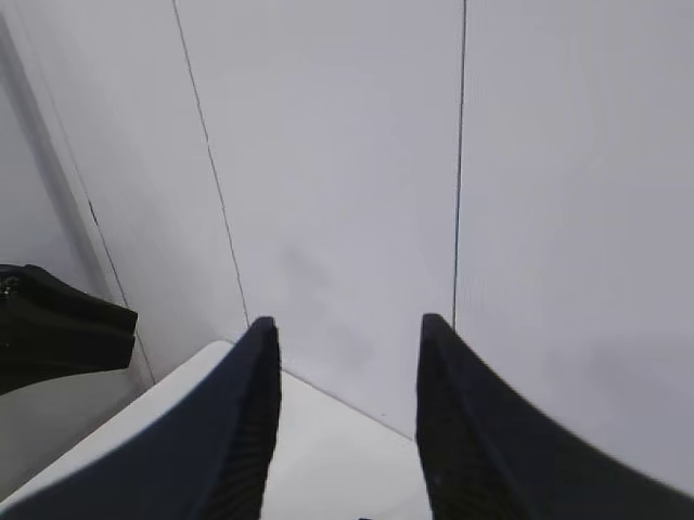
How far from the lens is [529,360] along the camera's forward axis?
555 mm

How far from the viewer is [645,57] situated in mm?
364

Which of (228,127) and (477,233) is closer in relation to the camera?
(477,233)

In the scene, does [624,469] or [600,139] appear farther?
[600,139]

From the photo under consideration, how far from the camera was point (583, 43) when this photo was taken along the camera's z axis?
38.4 centimetres

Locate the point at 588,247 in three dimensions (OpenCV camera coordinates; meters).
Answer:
(0.203, 0.006, 0.454)

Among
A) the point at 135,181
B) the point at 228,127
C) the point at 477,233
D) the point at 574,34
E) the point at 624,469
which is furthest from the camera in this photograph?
the point at 135,181

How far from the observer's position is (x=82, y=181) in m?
1.039

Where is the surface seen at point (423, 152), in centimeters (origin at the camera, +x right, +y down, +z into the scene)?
(7.2, -8.6, 51.8)

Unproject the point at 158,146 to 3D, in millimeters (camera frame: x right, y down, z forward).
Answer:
(-296, -145, 831)

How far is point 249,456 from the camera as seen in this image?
0.091m

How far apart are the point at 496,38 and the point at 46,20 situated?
752 mm

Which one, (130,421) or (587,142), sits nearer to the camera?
(587,142)

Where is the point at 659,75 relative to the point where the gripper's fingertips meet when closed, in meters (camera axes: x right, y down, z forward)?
(0.212, -0.137, 0.242)

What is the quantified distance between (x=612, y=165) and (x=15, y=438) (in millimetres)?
1186

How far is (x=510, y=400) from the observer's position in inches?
3.32

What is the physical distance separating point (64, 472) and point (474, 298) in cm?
69.4

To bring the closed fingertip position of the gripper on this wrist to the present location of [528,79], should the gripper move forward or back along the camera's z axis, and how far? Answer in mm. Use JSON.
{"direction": "forward", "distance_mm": 298}

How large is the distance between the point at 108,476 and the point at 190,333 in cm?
107.0

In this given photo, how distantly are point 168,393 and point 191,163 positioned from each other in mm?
429

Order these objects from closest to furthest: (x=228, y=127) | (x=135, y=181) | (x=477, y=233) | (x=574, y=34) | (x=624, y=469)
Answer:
(x=624, y=469)
(x=574, y=34)
(x=477, y=233)
(x=228, y=127)
(x=135, y=181)

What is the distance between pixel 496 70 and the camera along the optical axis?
0.432 meters

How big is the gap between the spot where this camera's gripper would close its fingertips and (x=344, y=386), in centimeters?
74.0

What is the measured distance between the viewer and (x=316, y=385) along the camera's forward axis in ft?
2.892

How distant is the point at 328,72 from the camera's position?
0.547 meters

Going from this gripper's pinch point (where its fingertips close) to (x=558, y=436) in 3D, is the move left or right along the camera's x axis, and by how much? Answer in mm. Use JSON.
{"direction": "right", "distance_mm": 30}

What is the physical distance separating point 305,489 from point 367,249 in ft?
1.267
